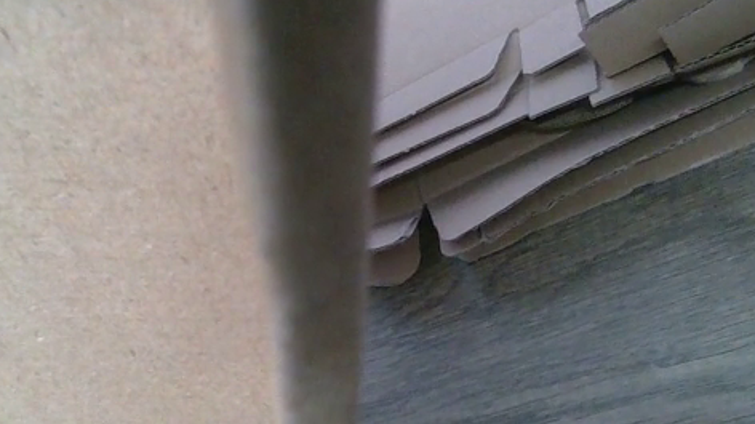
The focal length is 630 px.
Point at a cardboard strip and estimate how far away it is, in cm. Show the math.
Pixel: (475, 104)
Opposite edges: (396, 156), (519, 61)
Span in pixels = sqrt((519 - 396)**2 + (156 - 61)**2) = 155 px
Actual span ~ 6.5 cm
Depth = focal length * actual span / span in pixels = 630 * 6.5 / 155 = 26.4 cm
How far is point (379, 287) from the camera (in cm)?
29.7
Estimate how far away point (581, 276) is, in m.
0.240
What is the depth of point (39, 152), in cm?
7.3
